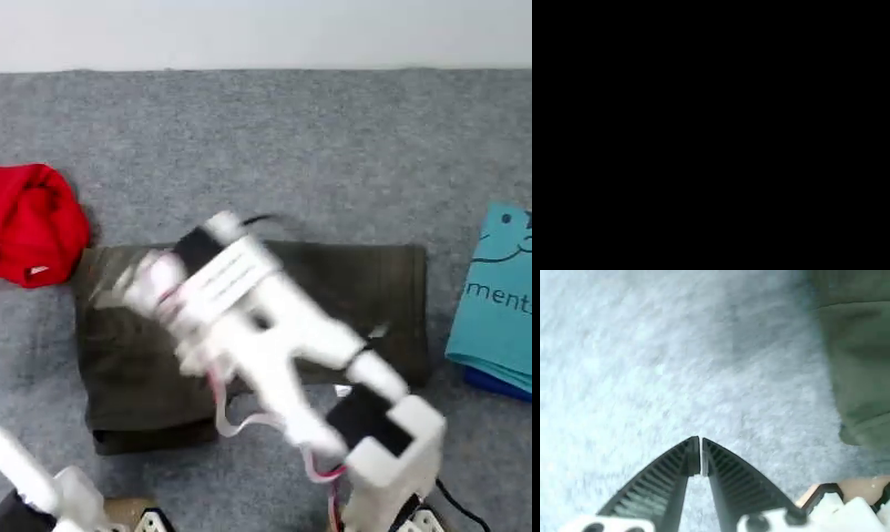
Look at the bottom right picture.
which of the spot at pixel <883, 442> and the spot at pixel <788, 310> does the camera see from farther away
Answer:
The spot at pixel <883, 442> is farther.
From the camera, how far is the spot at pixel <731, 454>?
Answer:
I'd estimate 0.12 meters.
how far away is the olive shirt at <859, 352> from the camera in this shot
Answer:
Roughly 0.17 meters from the viewpoint.
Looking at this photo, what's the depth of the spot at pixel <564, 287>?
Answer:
Maybe 0.17 meters.
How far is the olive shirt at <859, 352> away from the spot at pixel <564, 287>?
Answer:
Around 0.21 meters, point to point.
